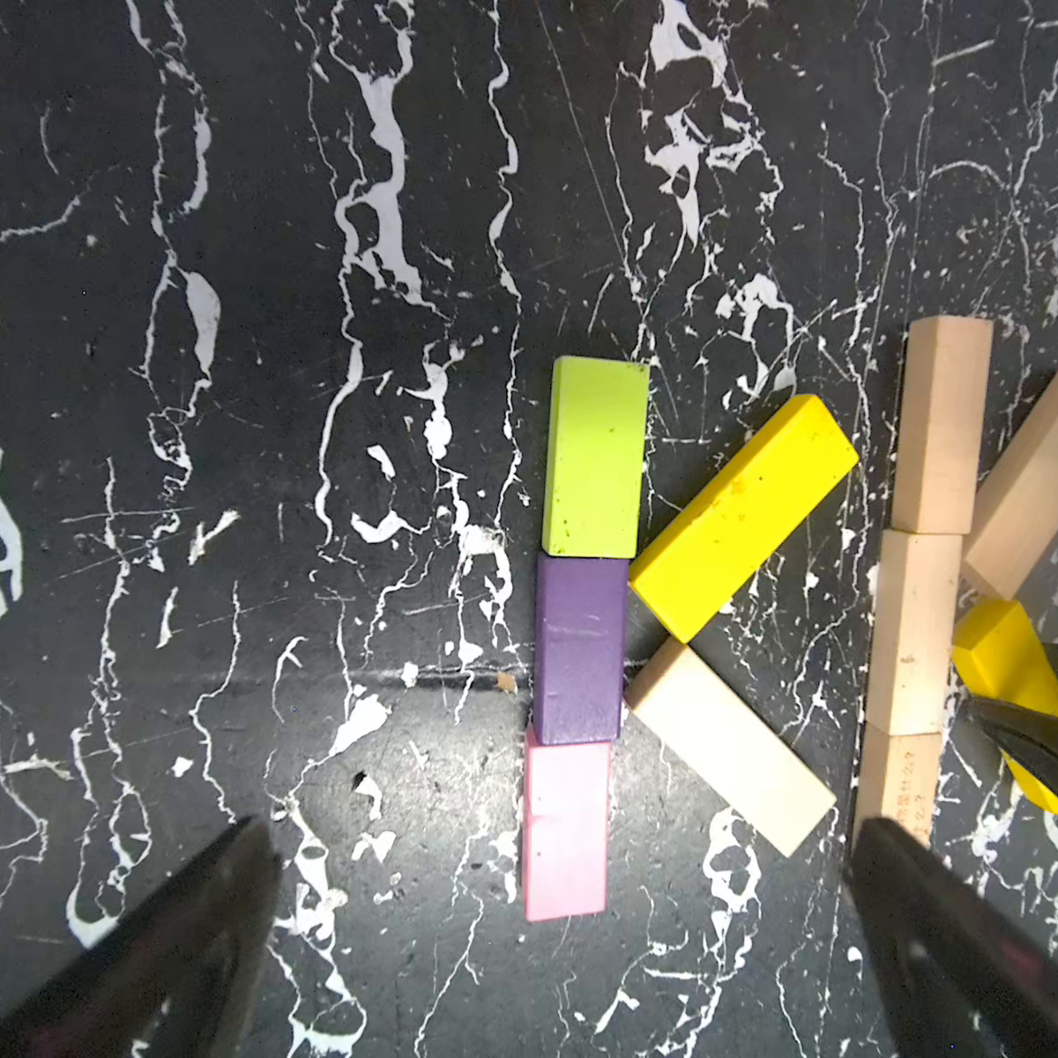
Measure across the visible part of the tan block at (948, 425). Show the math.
Physical span ≈ 3.0 cm
Opposite edges: (900, 421), (982, 429)
Span in the image = √((982 − 900)² + (429 − 421)²) = 82 px
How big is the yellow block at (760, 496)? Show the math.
Physical span ≈ 9.1 cm
Opposite edges: (652, 611), (833, 420)
Span in the image = √((833 − 652)² + (611 − 420)²) = 263 px
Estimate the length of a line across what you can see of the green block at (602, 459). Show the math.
Physical span ≈ 3.1 cm
Opposite edges: (548, 455), (642, 462)
Span in the image = √((642 − 548)² + (462 − 455)²) = 94 px
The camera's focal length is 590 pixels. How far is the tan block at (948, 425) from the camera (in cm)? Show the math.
Depth = focal length × physical span / span in the image = 590 × 3.0 / 82 = 21.6 cm
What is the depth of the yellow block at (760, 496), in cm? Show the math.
Depth = focal length × physical span / span in the image = 590 × 9.1 / 263 = 20.4 cm
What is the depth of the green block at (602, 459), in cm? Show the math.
Depth = focal length × physical span / span in the image = 590 × 3.1 / 94 = 19.5 cm
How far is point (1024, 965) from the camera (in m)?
0.064
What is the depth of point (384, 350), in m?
0.189
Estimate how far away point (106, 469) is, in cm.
17.6
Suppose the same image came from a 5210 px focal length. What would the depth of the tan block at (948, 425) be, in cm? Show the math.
Depth = focal length × physical span / span in the image = 5210 × 3.0 / 82 = 190.6 cm
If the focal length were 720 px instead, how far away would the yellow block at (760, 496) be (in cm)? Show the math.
Depth = focal length × physical span / span in the image = 720 × 9.1 / 263 = 24.9 cm
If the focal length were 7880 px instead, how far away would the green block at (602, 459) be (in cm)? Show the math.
Depth = focal length × physical span / span in the image = 7880 × 3.1 / 94 = 259.9 cm
